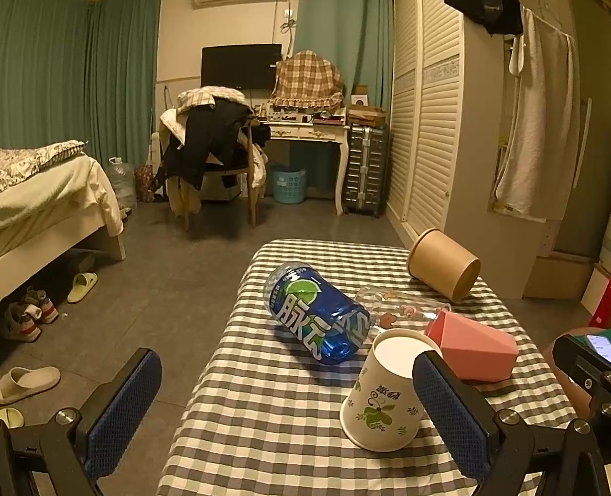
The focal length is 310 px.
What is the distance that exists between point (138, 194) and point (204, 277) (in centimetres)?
169.5

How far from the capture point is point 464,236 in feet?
4.212

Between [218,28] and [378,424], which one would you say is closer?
[378,424]

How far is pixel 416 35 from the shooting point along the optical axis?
5.296ft

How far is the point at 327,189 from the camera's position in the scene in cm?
272.5

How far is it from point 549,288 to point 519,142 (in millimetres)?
907

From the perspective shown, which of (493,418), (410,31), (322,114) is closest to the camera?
(493,418)

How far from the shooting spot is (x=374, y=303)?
306mm

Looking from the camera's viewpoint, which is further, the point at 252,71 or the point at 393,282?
the point at 252,71

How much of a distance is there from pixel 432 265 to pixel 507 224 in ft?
3.782

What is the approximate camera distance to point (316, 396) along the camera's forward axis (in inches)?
9.90

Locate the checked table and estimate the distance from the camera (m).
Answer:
(277, 471), 0.179 m

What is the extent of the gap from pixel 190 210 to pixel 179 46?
1861 mm

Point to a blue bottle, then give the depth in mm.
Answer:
(315, 309), 277 mm

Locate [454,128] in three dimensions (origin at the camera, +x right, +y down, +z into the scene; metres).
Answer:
(0.703, -0.565, 1.238)

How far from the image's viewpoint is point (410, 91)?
189.3cm

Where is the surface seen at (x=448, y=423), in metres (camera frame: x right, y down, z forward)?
(0.047, 0.055, 0.078)

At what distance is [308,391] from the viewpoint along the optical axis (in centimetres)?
25.7

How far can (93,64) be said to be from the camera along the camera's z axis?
7.890 ft
